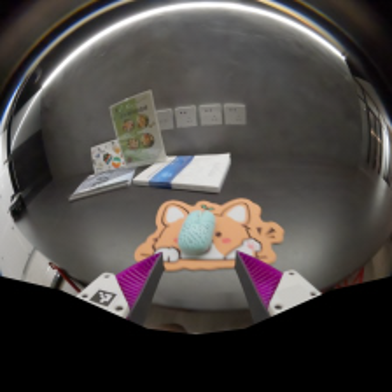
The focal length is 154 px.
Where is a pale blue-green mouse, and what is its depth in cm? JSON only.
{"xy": [198, 229], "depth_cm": 25.3}
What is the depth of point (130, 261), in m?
0.24
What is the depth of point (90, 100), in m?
0.54
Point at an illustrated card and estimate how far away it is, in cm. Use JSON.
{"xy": [135, 126], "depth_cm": 55.2}
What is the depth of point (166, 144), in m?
0.66
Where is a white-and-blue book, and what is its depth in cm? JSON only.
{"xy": [186, 172], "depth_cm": 49.0}
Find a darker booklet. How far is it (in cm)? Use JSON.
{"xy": [102, 182], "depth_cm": 54.4}
